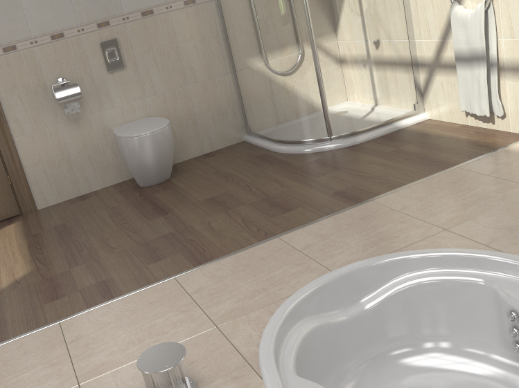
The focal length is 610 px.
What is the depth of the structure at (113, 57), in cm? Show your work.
Edges: (108, 40), (116, 70)
Actual size ~ 20.3 cm
Apparent size = sqrt((116 - 108)**2 + (70 - 40)**2) = 31 px
Depth = focal length * actual size / apparent size = 610 * 20.3 / 31 = 399.5 cm
